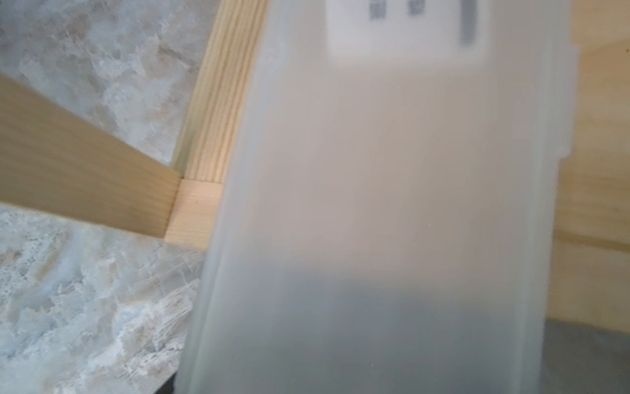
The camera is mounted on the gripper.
Query: Under 0.2 m from the camera, pixel (x=220, y=86)?
Result: yes
Query: what depth is pixel (x=191, y=75) at
Give it in m. Digits only.
Result: 0.144
Query: Which sits closer to the camera, pixel (x=562, y=204) or pixel (x=47, y=65), in this frame?
Result: pixel (x=562, y=204)
Query: Length of the straight line joining pixel (x=614, y=172) and pixel (x=618, y=95)? Give it in m. Digits only.
Result: 0.024
